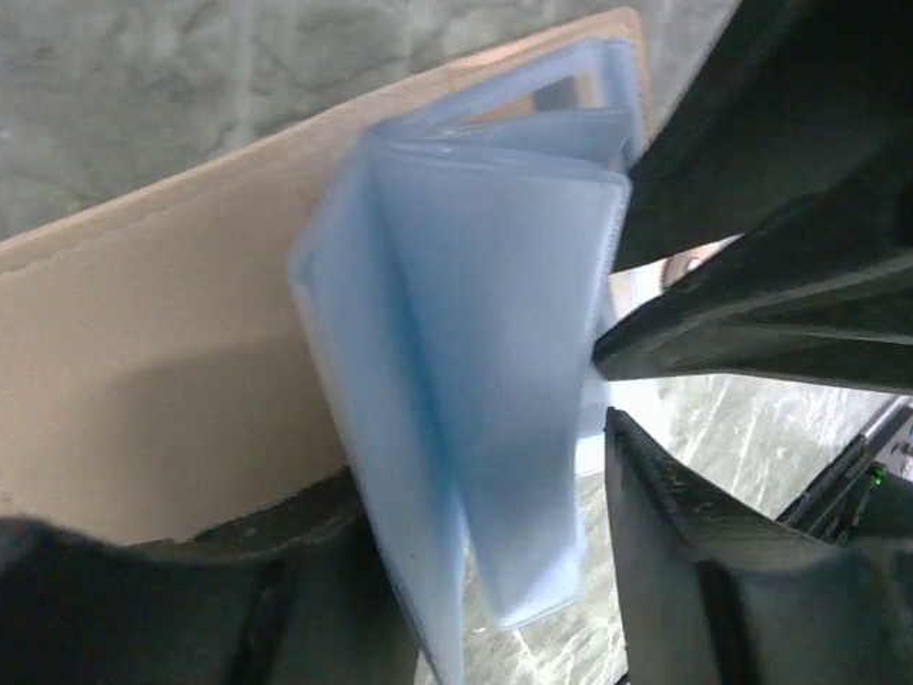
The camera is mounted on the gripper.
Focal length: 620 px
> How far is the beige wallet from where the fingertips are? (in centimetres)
7.8 cm
